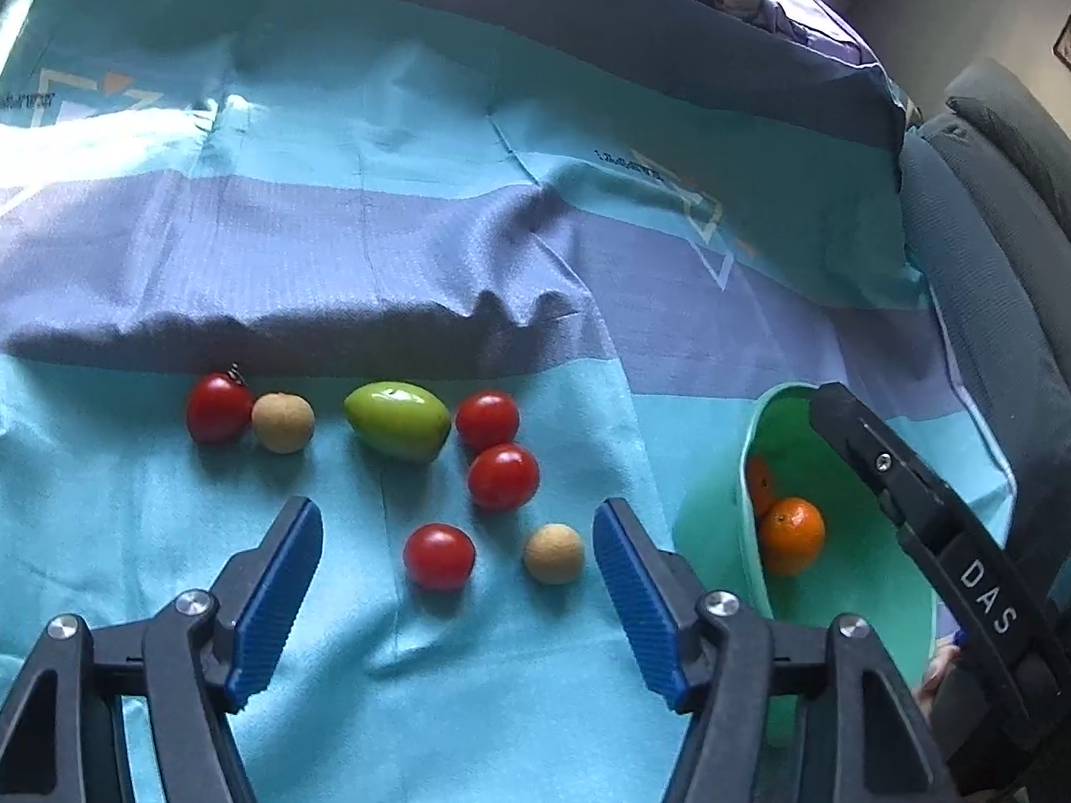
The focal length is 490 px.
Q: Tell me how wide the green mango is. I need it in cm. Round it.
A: 3 cm
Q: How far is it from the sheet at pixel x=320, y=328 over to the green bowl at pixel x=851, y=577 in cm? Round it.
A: 36 cm
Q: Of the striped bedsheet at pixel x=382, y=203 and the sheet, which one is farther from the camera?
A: the striped bedsheet
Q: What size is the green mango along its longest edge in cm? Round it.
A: 4 cm
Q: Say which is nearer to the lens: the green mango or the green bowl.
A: the green mango
